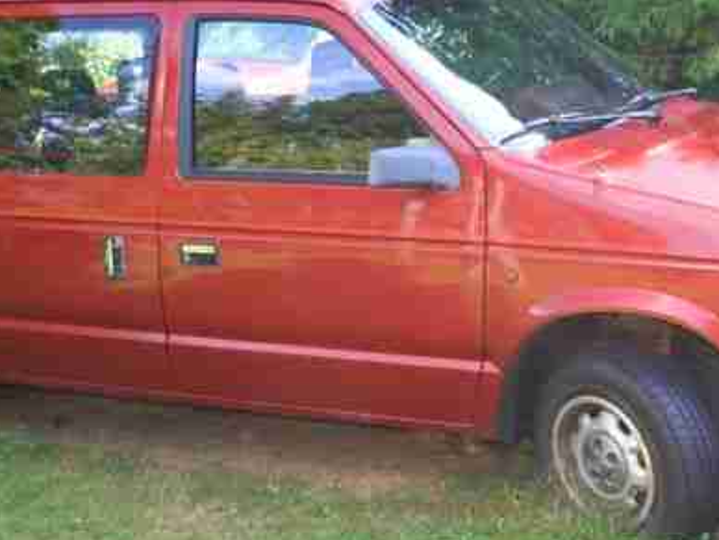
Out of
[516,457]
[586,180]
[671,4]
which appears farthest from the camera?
[671,4]

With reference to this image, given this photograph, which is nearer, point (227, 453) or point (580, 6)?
point (227, 453)

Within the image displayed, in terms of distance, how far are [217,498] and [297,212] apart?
1178 mm

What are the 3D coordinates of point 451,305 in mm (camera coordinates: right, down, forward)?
(302, 115, 4762)

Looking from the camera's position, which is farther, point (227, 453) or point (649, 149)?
point (227, 453)

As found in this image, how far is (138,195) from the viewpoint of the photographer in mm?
5268

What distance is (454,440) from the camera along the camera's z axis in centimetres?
578

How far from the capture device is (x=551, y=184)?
456 centimetres

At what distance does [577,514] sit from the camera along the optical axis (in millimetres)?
4806

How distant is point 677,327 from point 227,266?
1591 mm

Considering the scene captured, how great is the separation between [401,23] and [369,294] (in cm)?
96

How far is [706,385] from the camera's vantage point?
4698mm

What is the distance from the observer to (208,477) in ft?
18.3

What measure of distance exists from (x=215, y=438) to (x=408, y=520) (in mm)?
1298

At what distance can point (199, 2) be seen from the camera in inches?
205

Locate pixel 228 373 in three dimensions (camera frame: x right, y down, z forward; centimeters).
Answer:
(-48, 38, 527)

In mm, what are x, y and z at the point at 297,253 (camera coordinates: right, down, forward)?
(-214, -58, 4964)

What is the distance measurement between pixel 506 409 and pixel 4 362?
7.07ft

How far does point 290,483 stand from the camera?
550 cm

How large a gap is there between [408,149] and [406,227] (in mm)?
284

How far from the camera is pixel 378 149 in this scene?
4.83 meters

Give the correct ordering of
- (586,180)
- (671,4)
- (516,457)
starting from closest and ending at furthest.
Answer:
(586,180)
(516,457)
(671,4)
